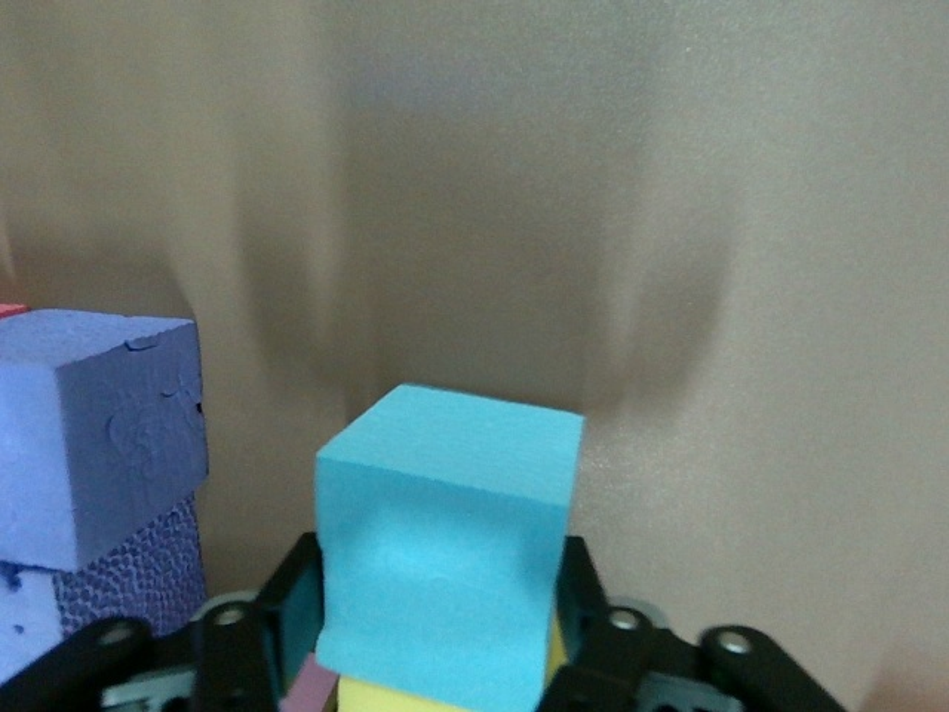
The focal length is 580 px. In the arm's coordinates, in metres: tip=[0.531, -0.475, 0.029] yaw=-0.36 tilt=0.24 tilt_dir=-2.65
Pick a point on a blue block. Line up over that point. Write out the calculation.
Blue block: at (445, 548)
Spot straight below the gripper: (443, 579)
Error right in the picture ≈ 0.007 m
Error up in the picture ≈ 0.028 m
Picture right, in the arm's axes = (cos(yaw), sin(yaw)) = (cos(-0.36), sin(-0.36)) = (0.936, -0.352)
Picture up, in the arm's axes = (-sin(yaw), cos(yaw)) = (0.352, 0.936)
Move = error right * picture right + error up * picture up = 0.007 * (0.936, -0.352) + 0.028 * (0.352, 0.936) = (0.016, 0.024) m
Goal = tip + move = (0.531, -0.475) + (0.016, 0.024) = (0.547, -0.451) m
Length of the move = sqrt(0.016^2 + 0.024^2) = 0.029 m
Lined up already (within 0.02 m)? 0.029 >= 0.02, so no
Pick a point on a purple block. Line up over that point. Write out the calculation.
Purple block: at (91, 447)
Spot straight below the gripper: (443, 579)
Error right in the picture ≈ -0.094 m
Error up in the picture ≈ 0.042 m
Picture right, in the arm's axes = (cos(yaw), sin(yaw)) = (cos(-0.36), sin(-0.36)) = (0.936, -0.352)
Picture up, in the arm's axes = (-sin(yaw), cos(yaw)) = (0.352, 0.936)
Move = error right * picture right + error up * picture up = -0.094 * (0.936, -0.352) + 0.042 * (0.352, 0.936) = (-0.073, 0.072) m
Goal = tip + move = (0.531, -0.475) + (-0.073, 0.072) = (0.458, -0.403) m
Length of the move = sqrt((-0.073)^2 + 0.072^2) = 0.103 m
Lined up already (within 0.02 m)? 0.103 >= 0.02, so no
